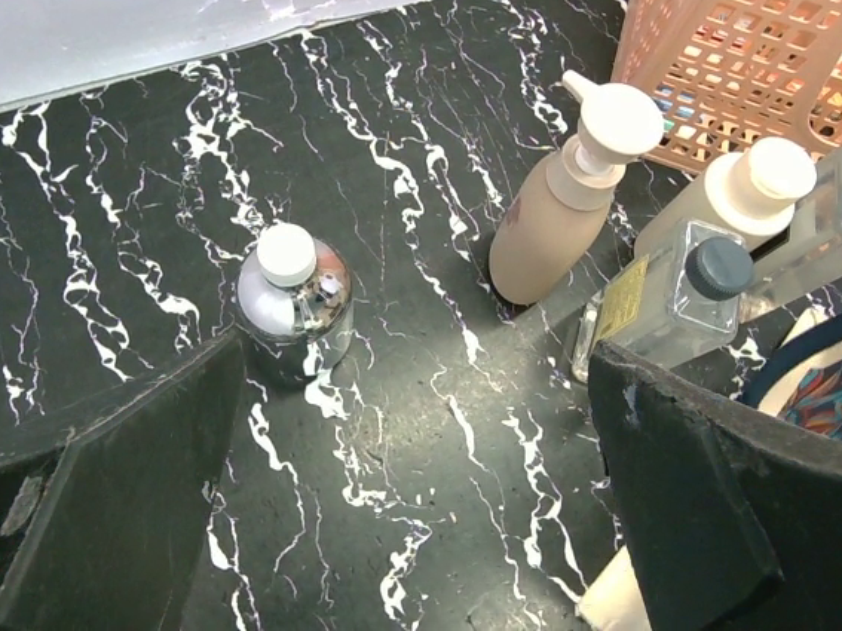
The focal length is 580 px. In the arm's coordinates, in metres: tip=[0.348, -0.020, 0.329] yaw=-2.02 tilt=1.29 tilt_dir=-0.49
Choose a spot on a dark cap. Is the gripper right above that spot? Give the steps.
Dark cap: at (719, 266)
Spot straight below the gripper: (361, 470)
Offset right in the picture ≈ 0.188 m
Offset up in the picture ≈ 0.096 m
Picture right, in the arm's axes = (cos(yaw), sin(yaw)) = (cos(-2.02), sin(-2.02)) = (-0.434, -0.901)
Picture up, in the arm's axes = (-sin(yaw), cos(yaw)) = (0.901, -0.434)
Move = offset right × picture right + offset up × picture up = 0.188 × (-0.434, -0.901) + 0.096 × (0.901, -0.434) = (0.005, -0.211) m
Goal = tip + move = (0.348, -0.020) + (0.005, -0.211) = (0.353, -0.231) m
Distance to move = √(0.005² + (-0.211)²) = 0.211 m
Lined up (within 0.02 m)? 0.211 ≥ 0.02, so no
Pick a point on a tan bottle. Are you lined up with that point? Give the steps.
Tan bottle: at (554, 218)
Spot straight below the gripper: (361, 470)
Offset right in the picture ≈ 0.114 m
Offset up in the picture ≈ 0.150 m
Picture right, in the arm's axes = (cos(yaw), sin(yaw)) = (cos(-2.02), sin(-2.02)) = (-0.434, -0.901)
Picture up, in the arm's axes = (-sin(yaw), cos(yaw)) = (0.901, -0.434)
Move = offset right × picture right + offset up × picture up = 0.114 × (-0.434, -0.901) + 0.150 × (0.901, -0.434) = (0.086, -0.168) m
Goal = tip + move = (0.348, -0.020) + (0.086, -0.168) = (0.434, -0.188) m
Distance to move = √(0.086² + (-0.168)²) = 0.189 m
Lined up (within 0.02 m)? 0.189 ≥ 0.02, so no
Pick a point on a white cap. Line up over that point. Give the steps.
White cap: at (287, 245)
Spot straight below the gripper: (361, 470)
Offset right in the picture ≈ -0.052 m
Offset up in the picture ≈ 0.099 m
Picture right, in the arm's axes = (cos(yaw), sin(yaw)) = (cos(-2.02), sin(-2.02)) = (-0.434, -0.901)
Picture up, in the arm's axes = (-sin(yaw), cos(yaw)) = (0.901, -0.434)
Move = offset right × picture right + offset up × picture up = -0.052 × (-0.434, -0.901) + 0.099 × (0.901, -0.434) = (0.112, 0.004) m
Goal = tip + move = (0.348, -0.020) + (0.112, 0.004) = (0.460, -0.016) m
Distance to move = √(0.112² + 0.004²) = 0.112 m
Lined up before moving (within 0.02 m)? 0.112 ≥ 0.02, so no
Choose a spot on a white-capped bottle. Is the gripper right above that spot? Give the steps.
White-capped bottle: at (746, 192)
Spot straight below the gripper: (361, 470)
Offset right in the picture ≈ 0.248 m
Offset up in the picture ≈ 0.173 m
Picture right, in the arm's axes = (cos(yaw), sin(yaw)) = (cos(-2.02), sin(-2.02)) = (-0.434, -0.901)
Picture up, in the arm's axes = (-sin(yaw), cos(yaw)) = (0.901, -0.434)
Move = offset right × picture right + offset up × picture up = 0.248 × (-0.434, -0.901) + 0.173 × (0.901, -0.434) = (0.048, -0.299) m
Goal = tip + move = (0.348, -0.020) + (0.048, -0.299) = (0.396, -0.319) m
Distance to move = √(0.048² + (-0.299)²) = 0.303 m
Lined up (within 0.02 m)? 0.303 ≥ 0.02, so no
